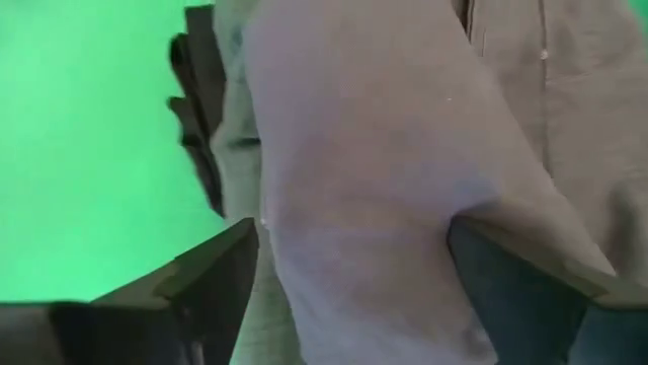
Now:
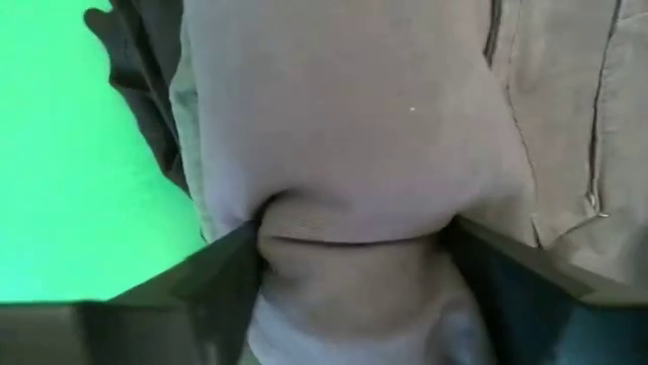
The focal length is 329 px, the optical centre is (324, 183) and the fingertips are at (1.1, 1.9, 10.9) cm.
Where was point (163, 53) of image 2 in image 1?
[211, 118]
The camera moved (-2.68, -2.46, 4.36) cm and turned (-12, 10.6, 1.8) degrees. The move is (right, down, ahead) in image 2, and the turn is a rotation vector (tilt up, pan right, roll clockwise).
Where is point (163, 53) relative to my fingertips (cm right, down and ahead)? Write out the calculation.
In image 1: (211, 118)
Lens distortion: too large to triangulate
Depth by eye: about 14.4 cm
Right of the camera = (x - centre x) * depth / focal length = (163 - 324) * 14.4 / 329 = -7.0 cm
Down from the camera = (y - centre y) * depth / focal length = (53 - 183) * 14.4 / 329 = -5.7 cm
Offset = (right, down, depth) - fingertips = (-7.0, -5.7, 14.4) - (1.1, 1.9, 10.9) = (-8.1, -7.6, 3.5) cm
Between the fingers? no
